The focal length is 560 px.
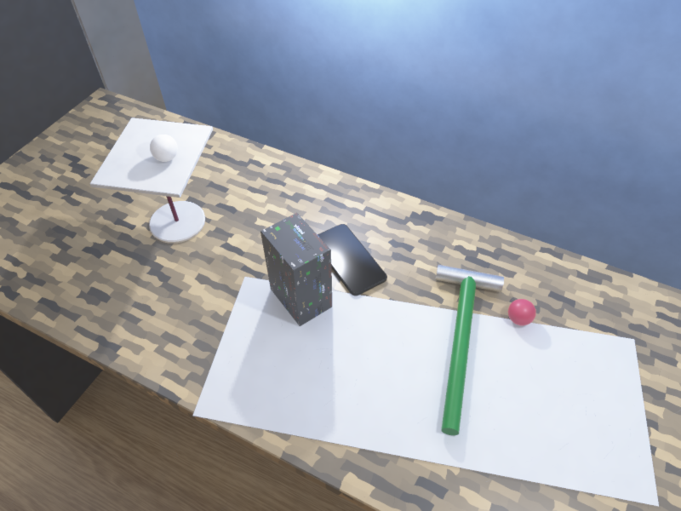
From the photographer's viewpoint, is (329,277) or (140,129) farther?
(140,129)

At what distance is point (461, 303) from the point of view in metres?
0.902

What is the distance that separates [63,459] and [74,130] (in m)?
0.921

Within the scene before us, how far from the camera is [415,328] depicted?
90.1 centimetres

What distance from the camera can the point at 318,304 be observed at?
892mm

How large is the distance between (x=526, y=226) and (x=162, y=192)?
81.1 centimetres

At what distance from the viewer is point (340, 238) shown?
1009mm

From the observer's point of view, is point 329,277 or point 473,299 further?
point 473,299

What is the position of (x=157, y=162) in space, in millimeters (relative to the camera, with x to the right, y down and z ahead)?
(-295, -150, 900)

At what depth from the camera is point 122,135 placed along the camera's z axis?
0.941 meters

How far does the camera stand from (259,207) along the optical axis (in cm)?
107.1

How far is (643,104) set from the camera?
0.952 metres

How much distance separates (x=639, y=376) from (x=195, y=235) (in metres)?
0.773

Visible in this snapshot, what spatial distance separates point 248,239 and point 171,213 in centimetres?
16.0

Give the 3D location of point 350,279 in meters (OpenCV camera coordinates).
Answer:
(0.017, 0.041, 0.951)

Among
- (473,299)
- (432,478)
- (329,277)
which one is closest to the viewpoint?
(432,478)

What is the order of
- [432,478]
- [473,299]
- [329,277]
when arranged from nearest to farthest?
[432,478] → [329,277] → [473,299]

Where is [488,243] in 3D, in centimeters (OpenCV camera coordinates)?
(26.8, -2.2, 101.4)

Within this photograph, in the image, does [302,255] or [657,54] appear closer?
[302,255]

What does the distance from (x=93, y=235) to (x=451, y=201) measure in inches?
30.78

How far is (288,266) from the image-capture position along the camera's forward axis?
2.609 ft

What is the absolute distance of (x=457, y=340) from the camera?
0.860 meters

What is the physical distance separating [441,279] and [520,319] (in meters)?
0.144
